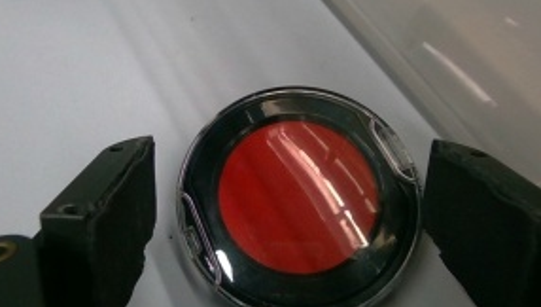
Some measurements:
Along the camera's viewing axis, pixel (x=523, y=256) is sixty-six millimetres out.
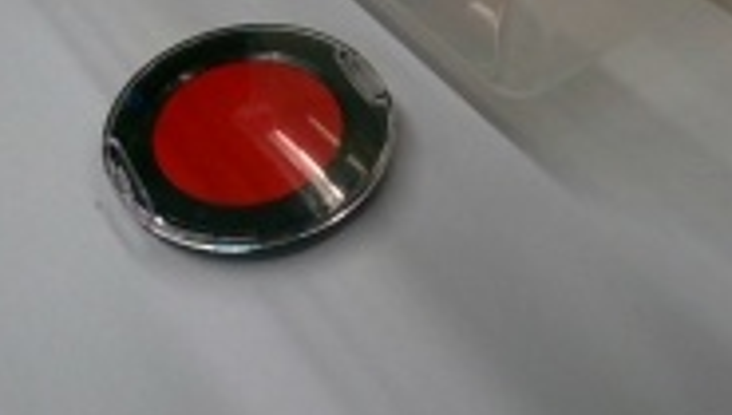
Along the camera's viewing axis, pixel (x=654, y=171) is one hundred eighty-four millimetres out.
